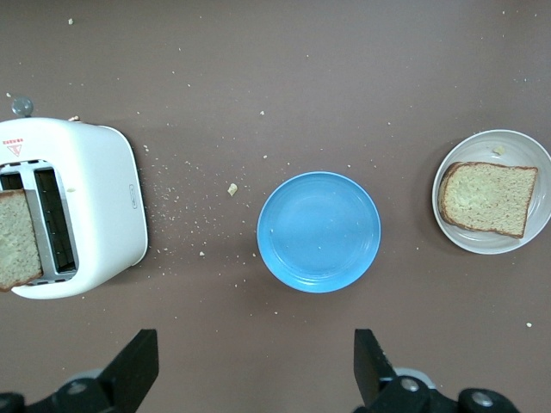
Turning the image 90 degrees clockwise, in which half would the toaster land, top or bottom? Top
In the camera image, does the toaster fail to be on the gripper's right? Yes
